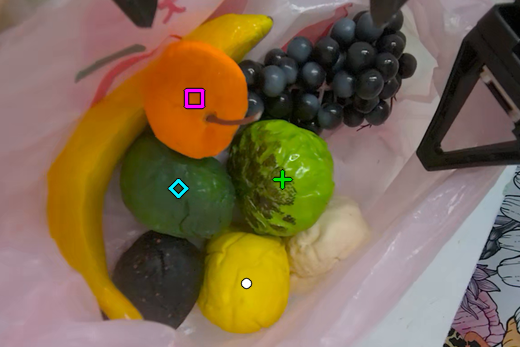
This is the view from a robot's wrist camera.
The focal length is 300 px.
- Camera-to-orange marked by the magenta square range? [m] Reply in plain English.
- The orange marked by the magenta square appears at a camera distance of 0.147 m.
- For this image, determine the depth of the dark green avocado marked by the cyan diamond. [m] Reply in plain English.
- The z-distance from the camera to the dark green avocado marked by the cyan diamond is 0.166 m.
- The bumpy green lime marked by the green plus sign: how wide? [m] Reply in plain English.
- The true width of the bumpy green lime marked by the green plus sign is 0.063 m.
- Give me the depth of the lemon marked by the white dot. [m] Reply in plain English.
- As far as I can tell, the lemon marked by the white dot is 0.191 m from the camera.
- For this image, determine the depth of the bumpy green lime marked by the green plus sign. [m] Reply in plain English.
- As far as I can tell, the bumpy green lime marked by the green plus sign is 0.176 m from the camera.
